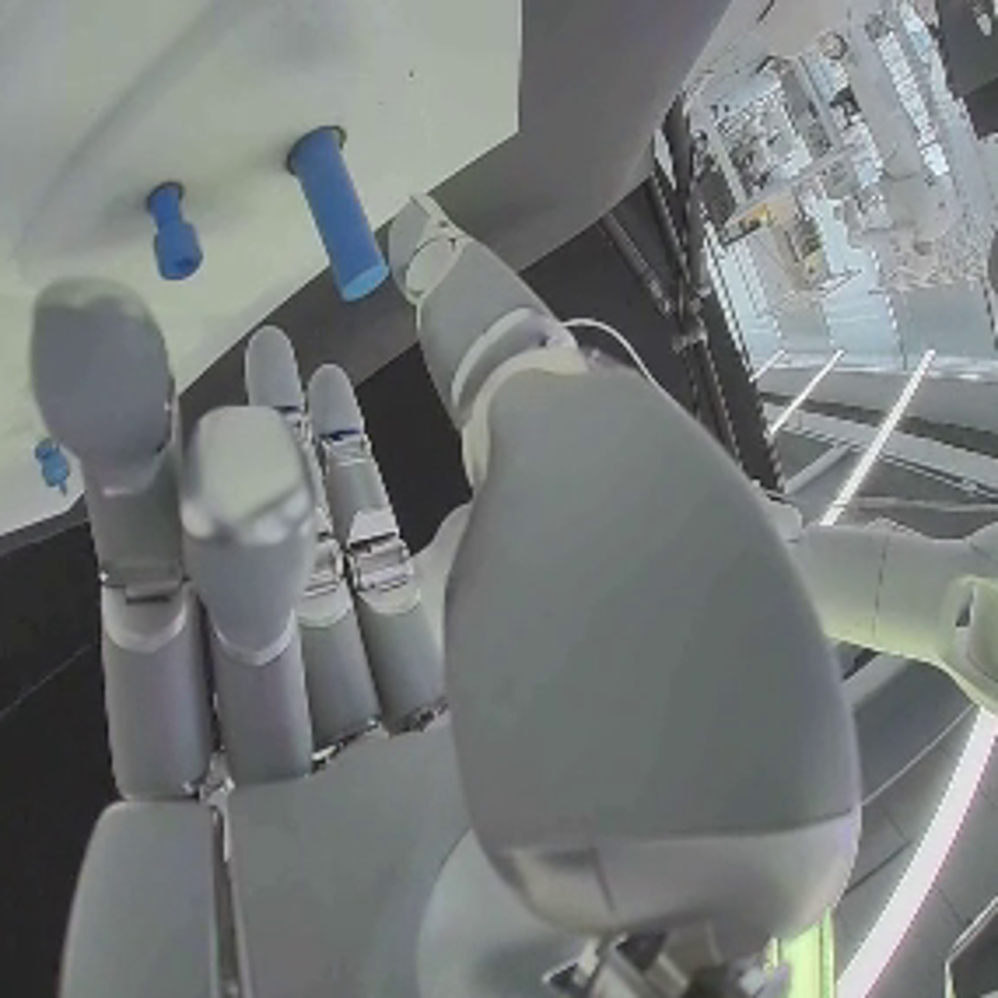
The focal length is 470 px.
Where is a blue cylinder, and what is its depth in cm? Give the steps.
Position in the image: (313, 159)
Endpoints: (310, 135), (365, 294)
Apparent span = √((365 - 310)² + (294 - 135)²) = 168 px
Actual span ≈ 4.5 cm
Depth = focal length · actual span / apparent span = 470 · 4.5 / 168 = 12.6 cm
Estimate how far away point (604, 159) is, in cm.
37.2
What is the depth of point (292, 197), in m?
0.158
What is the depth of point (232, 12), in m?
0.077
